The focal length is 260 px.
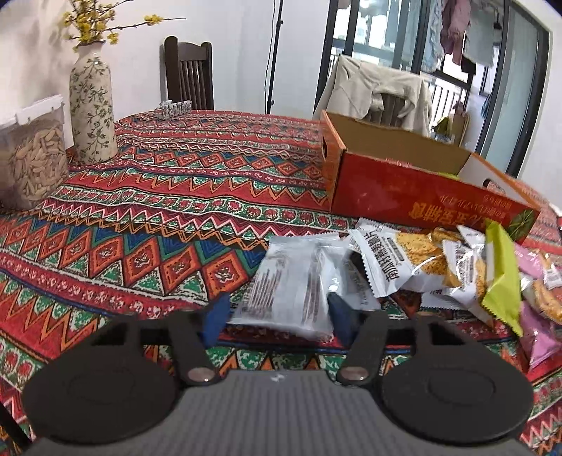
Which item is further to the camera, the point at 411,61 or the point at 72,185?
the point at 411,61

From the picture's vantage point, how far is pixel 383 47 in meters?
1.59

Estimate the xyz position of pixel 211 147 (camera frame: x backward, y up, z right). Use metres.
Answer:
(-0.405, 0.142, -0.109)

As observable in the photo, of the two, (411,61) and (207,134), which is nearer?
(207,134)

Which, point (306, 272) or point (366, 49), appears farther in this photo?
point (366, 49)

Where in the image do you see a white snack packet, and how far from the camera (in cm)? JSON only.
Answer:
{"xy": [292, 288], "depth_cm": 14.8}

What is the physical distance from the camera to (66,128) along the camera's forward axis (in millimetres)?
336

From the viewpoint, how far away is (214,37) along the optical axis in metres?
0.99

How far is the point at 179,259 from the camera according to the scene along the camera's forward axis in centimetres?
19.5

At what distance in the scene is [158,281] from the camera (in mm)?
175

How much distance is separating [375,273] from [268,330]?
79 millimetres

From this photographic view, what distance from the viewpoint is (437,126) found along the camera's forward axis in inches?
127.16

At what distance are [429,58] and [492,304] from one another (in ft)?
9.03

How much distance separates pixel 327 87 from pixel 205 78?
1.854ft

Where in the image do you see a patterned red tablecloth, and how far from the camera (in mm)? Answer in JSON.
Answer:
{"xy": [176, 210], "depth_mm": 247}

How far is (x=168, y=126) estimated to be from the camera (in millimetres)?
494

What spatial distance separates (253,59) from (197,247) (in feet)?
5.92

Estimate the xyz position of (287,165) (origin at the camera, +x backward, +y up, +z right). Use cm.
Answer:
(-36.9, 9.8, 1.3)

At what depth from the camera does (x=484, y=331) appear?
0.16 metres
